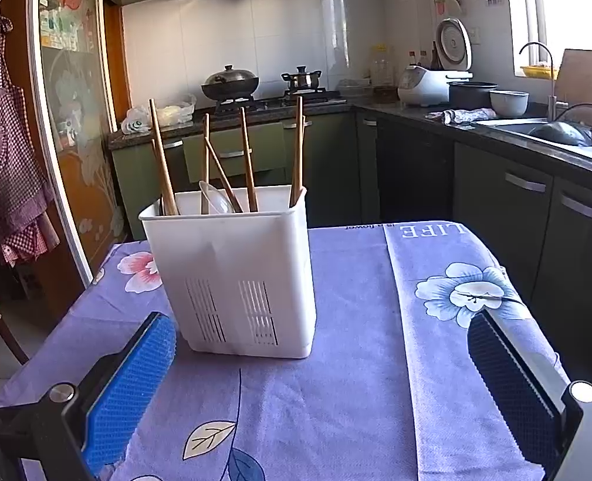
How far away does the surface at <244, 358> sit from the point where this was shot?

Roughly 35.1 cm.

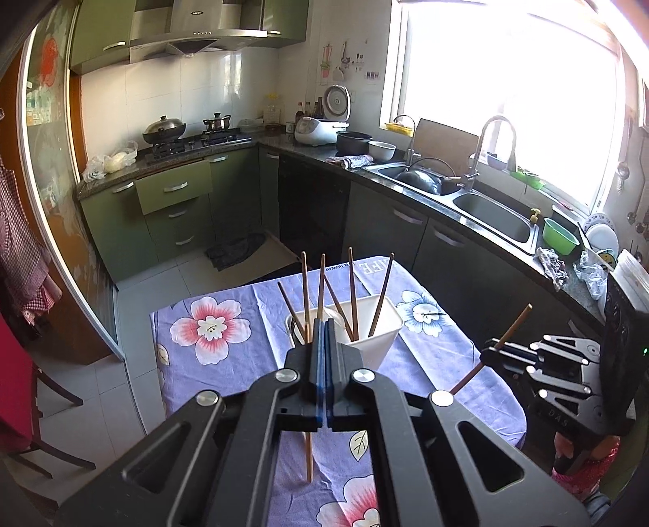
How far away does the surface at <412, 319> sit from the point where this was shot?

Roughly 51.1 cm.

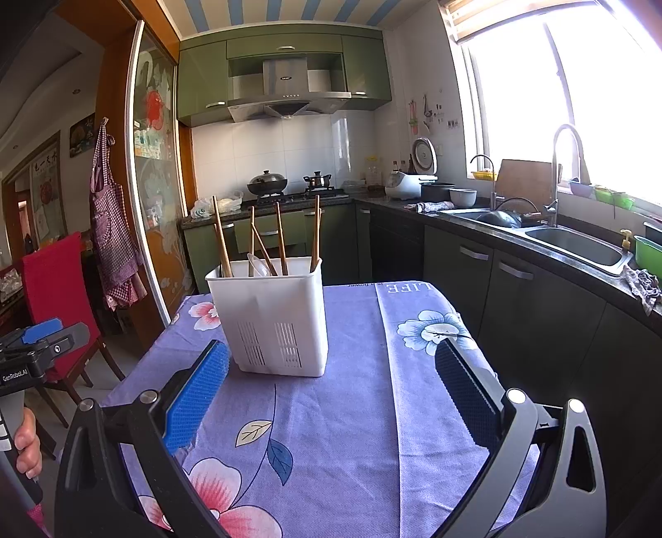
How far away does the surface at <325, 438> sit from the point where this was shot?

Roughly 24.0 cm.

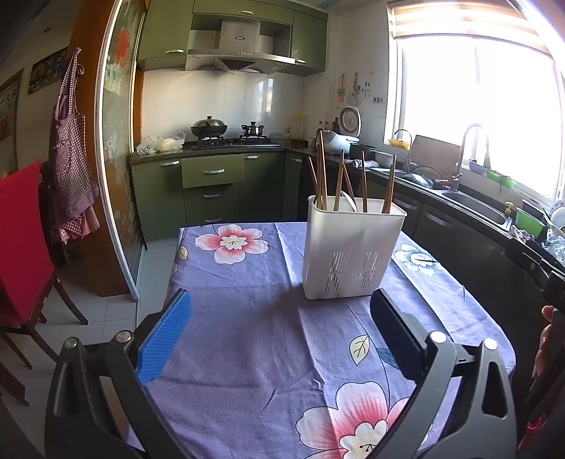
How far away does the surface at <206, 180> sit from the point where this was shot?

Roughly 150.7 cm.

